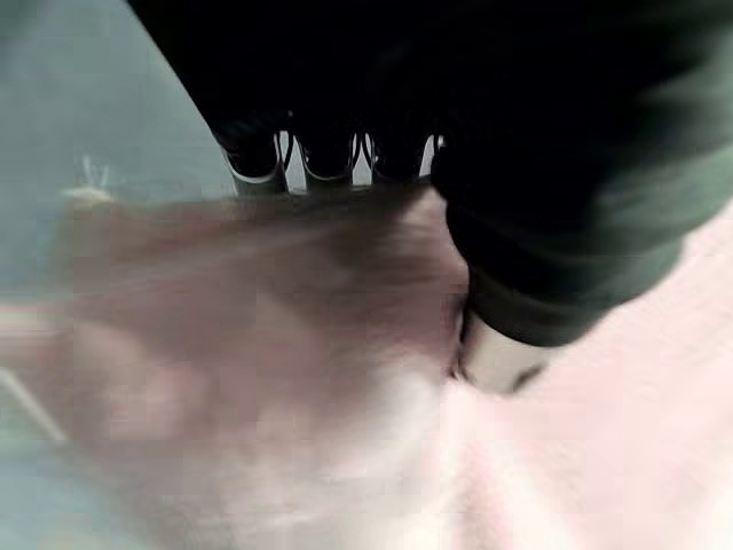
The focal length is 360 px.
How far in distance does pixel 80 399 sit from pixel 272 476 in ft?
0.226

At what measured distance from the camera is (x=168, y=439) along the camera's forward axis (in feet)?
0.386

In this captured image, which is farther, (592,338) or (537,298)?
(592,338)

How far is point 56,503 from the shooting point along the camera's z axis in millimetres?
113

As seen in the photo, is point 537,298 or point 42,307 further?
point 42,307

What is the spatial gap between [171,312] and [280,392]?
0.047 meters

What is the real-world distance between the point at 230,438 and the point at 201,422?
11 millimetres

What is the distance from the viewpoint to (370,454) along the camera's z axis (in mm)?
118

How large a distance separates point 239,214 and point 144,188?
188mm

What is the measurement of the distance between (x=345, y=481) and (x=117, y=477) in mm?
73

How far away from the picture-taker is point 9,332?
12.2 cm

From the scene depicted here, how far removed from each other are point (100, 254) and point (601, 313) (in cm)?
15.5

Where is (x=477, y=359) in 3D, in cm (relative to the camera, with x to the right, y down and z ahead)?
(2.6, 1.6, 9.3)

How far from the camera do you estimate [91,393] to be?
0.394ft

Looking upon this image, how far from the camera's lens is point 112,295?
0.410 ft

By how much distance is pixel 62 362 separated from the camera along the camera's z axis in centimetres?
12.1

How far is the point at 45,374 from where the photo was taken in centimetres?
12.1

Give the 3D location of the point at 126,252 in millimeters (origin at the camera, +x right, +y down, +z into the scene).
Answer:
(-89, -16, 129)

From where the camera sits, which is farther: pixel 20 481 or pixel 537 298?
pixel 20 481

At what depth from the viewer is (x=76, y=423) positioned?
119mm

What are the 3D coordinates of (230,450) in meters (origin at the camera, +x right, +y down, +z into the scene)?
(-0.047, 0.050, 0.118)
